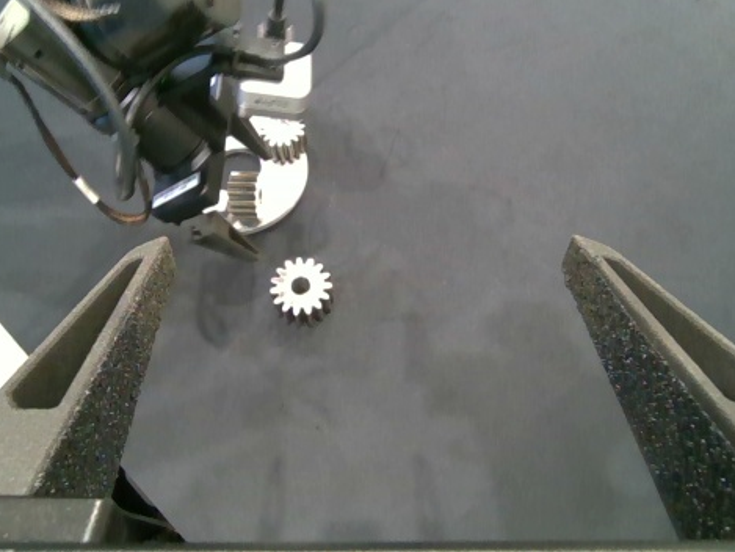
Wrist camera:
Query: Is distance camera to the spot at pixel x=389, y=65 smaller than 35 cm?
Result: No.
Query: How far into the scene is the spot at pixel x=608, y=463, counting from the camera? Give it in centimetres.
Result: The range from the camera to the spot at pixel x=608, y=463 is 39.0 cm.
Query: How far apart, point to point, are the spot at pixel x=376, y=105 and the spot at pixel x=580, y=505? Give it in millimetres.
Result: The straight-line distance between the spot at pixel x=376, y=105 and the spot at pixel x=580, y=505 is 390 mm.
